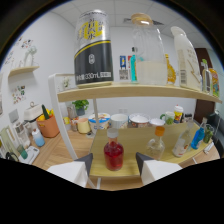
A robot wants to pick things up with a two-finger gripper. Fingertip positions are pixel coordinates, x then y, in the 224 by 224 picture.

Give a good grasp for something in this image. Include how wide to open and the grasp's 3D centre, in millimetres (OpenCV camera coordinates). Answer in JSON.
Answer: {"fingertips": [[96, 144], [130, 148]], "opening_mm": 60, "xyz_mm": [2, 58, 143]}

